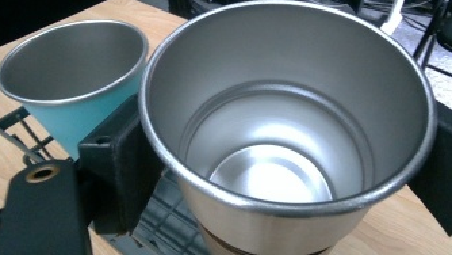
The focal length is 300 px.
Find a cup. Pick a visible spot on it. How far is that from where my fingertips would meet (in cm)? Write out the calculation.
Where the fingertips would meet: at (270, 109), depth ≈ 11.2 cm
Cup: at (69, 73), depth ≈ 21.7 cm
Forward = object depth − fingertip depth = 21.7 − 11.2 = 10.5 cm
Right of the fingertips ≈ -14.1 cm
Down from the fingertips ≈ -2.0 cm
Distance = √(forward² + right² + down²) = √(10.5² + (-14.1)² + (-2.0)²) = 17.7 cm
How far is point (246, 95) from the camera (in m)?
0.12
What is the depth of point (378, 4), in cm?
184.0
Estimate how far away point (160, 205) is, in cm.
24.6
